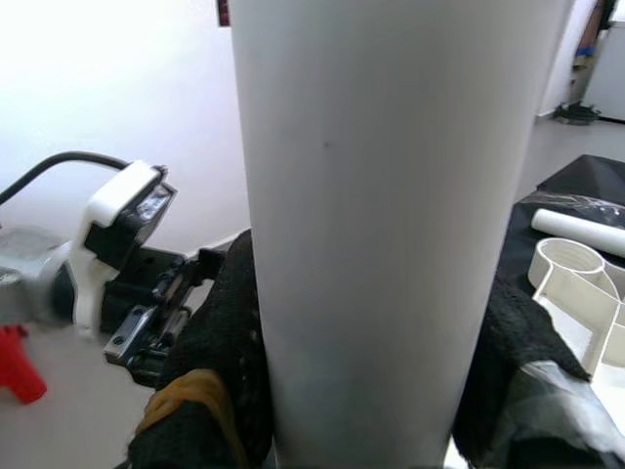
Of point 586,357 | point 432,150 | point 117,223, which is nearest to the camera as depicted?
point 432,150

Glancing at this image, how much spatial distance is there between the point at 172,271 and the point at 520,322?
0.193 metres

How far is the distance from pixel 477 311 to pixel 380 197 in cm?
2.2

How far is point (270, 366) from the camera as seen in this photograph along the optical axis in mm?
62

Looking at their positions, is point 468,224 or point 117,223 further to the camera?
point 117,223

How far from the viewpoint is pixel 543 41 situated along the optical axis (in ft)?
0.162

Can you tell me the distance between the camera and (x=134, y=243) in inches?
7.41

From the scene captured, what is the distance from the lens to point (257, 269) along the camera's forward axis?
0.059 metres

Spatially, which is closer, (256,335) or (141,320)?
(256,335)

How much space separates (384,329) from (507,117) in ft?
0.107

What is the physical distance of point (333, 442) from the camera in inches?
2.42

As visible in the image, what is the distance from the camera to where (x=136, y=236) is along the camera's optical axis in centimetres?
18.5

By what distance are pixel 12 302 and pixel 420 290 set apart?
9.46 inches

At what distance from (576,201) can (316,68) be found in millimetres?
732

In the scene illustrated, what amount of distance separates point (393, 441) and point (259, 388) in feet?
0.073

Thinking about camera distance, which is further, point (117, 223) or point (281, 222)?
point (117, 223)

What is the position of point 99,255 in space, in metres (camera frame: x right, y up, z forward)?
(-0.104, -0.011, 0.188)

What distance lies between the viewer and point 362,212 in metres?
0.053

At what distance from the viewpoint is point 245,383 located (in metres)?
0.061

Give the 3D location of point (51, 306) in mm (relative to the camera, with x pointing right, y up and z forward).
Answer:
(-146, -41, 216)

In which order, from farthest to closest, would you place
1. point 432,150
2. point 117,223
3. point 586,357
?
point 586,357, point 117,223, point 432,150

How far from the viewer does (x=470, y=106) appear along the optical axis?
0.049 metres

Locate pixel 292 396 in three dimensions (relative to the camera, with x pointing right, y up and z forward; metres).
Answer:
(-0.004, -0.025, 0.061)
